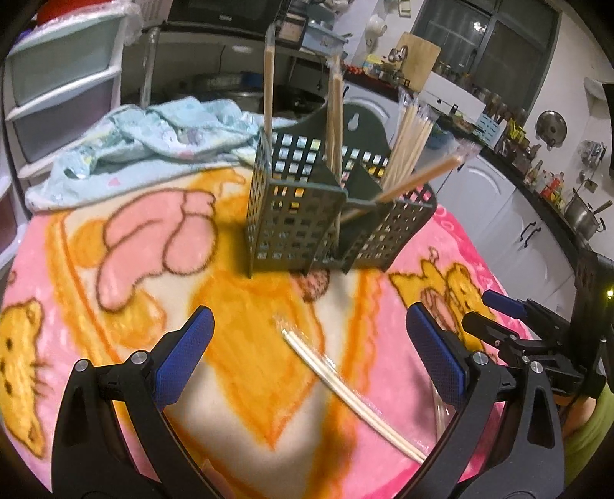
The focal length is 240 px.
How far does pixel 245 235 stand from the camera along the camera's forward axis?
25.5cm

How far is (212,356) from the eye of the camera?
0.529ft

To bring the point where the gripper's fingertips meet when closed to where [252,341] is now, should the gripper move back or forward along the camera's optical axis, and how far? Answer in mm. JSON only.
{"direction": "forward", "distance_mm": 52}

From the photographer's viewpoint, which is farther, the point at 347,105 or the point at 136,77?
the point at 136,77

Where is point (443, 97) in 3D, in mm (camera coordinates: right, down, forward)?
(1057, -1136, 1337)

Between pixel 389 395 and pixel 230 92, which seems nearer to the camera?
pixel 389 395

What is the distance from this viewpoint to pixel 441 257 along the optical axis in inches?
14.09

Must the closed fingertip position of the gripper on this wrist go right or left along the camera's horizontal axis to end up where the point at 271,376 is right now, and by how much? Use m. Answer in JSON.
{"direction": "left", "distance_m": 0.028}

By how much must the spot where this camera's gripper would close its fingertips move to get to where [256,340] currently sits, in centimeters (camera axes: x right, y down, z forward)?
(-4.1, 4.5, 5.3)

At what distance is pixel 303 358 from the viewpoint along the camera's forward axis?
0.599 feet

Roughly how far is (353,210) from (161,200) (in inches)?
9.05

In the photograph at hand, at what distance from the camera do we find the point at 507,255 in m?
0.870

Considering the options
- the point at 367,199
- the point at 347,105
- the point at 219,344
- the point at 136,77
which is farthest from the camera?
the point at 136,77

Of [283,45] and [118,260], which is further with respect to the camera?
[283,45]

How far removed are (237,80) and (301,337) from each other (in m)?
0.963

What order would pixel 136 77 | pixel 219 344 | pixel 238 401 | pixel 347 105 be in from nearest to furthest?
pixel 238 401, pixel 219 344, pixel 347 105, pixel 136 77

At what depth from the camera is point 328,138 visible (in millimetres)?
197

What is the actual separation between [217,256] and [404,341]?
0.710ft

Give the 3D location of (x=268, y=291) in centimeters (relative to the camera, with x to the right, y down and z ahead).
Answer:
(-3.6, 4.5, 22.0)

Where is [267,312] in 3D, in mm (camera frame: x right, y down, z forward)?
(-35, 61, 205)

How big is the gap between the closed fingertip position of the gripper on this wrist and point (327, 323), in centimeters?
9.6

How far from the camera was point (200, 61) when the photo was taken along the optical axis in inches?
29.56

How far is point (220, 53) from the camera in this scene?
2.635 feet

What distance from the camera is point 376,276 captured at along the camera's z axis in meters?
0.279

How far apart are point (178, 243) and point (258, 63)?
132.5 cm

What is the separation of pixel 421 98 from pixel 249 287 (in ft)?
6.422

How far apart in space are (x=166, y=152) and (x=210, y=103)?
0.193 meters
